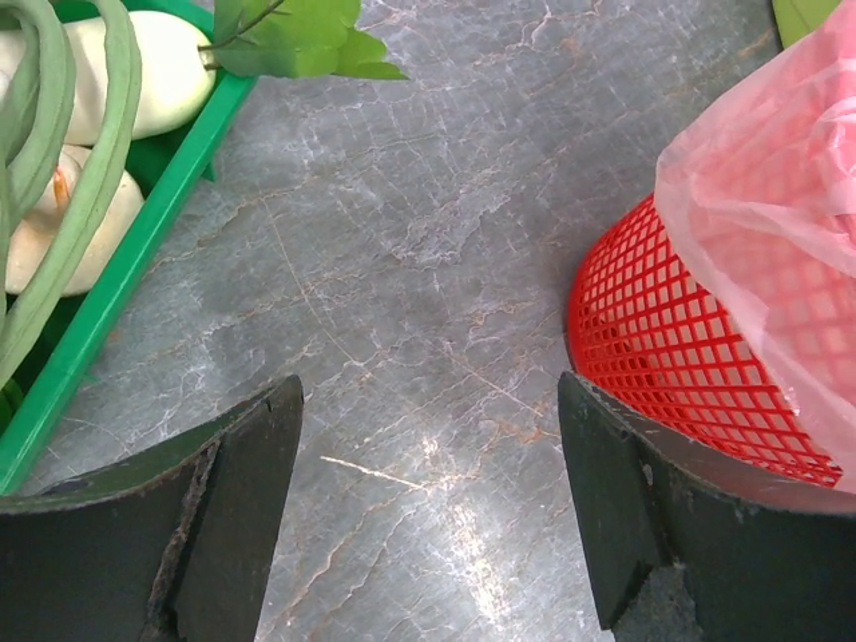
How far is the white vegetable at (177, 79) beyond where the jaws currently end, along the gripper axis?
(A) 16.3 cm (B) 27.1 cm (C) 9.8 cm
(A) 16.3 cm
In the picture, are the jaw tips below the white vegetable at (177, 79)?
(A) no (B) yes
(B) yes
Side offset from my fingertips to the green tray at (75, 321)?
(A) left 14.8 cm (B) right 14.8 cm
(A) left 14.8 cm
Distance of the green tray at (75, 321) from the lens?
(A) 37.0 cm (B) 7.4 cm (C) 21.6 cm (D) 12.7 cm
(C) 21.6 cm
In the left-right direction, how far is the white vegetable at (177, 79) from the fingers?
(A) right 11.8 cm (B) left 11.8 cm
(B) left 11.8 cm
